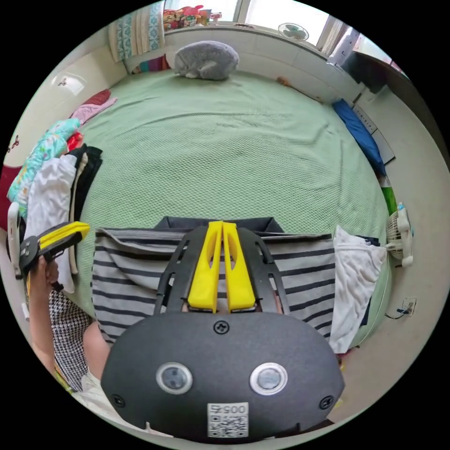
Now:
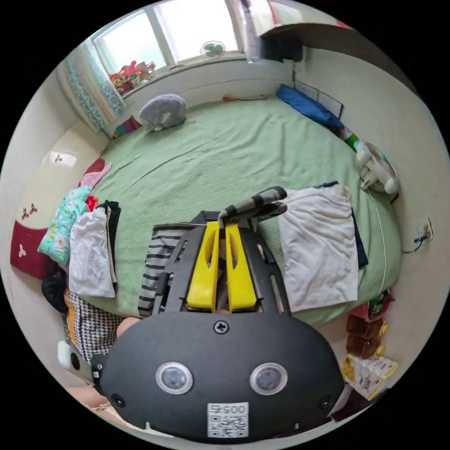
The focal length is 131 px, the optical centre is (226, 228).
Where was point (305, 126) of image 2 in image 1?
[359, 157]
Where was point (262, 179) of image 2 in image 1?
[321, 203]
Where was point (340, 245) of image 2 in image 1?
[359, 306]
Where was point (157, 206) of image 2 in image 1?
[158, 175]
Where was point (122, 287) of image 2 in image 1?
[83, 283]
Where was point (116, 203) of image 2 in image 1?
[99, 152]
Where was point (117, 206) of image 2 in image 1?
[99, 156]
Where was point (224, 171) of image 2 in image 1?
[277, 165]
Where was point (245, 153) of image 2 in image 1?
[305, 154]
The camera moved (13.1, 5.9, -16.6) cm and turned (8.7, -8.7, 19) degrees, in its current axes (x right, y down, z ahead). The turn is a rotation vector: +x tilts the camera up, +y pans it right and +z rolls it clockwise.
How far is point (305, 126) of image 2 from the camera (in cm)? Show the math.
In image 1: (359, 157)
Lens distortion: too large to triangulate
Depth ≈ 52.6 cm
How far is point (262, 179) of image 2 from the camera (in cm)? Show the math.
In image 1: (321, 203)
Lens distortion: too large to triangulate
Depth ≈ 42.0 cm
